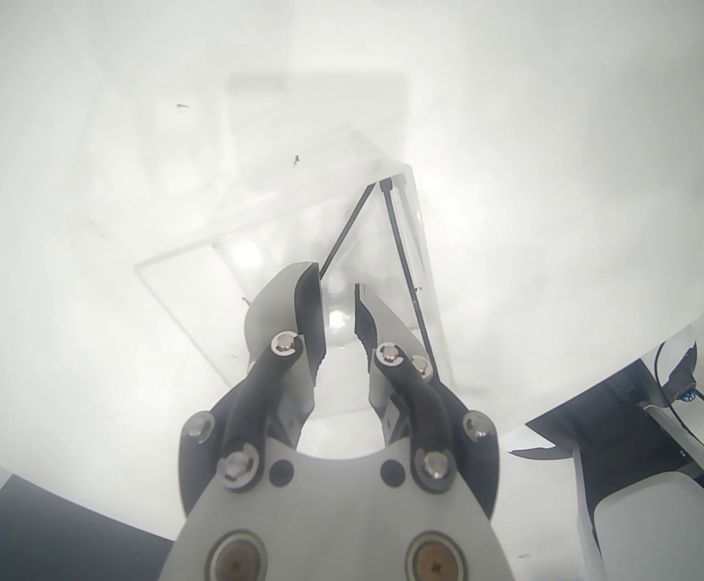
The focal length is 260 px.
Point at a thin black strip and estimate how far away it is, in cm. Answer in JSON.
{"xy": [358, 208], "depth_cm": 11.7}
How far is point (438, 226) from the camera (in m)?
0.119
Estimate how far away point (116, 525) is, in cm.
34.7
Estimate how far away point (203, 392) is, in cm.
18.7
